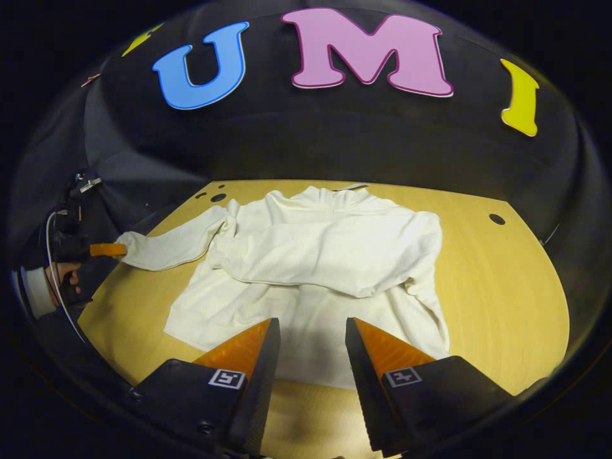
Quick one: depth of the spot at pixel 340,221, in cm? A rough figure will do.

Its depth is about 40 cm.

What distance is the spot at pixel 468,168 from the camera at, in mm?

Roughly 425 mm.

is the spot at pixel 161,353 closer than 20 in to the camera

yep

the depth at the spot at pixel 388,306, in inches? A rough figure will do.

The depth is 10 in.

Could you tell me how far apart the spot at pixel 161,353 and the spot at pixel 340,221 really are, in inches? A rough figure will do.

Approximately 17 in.

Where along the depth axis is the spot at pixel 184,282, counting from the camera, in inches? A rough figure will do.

I'd estimate 13 in.

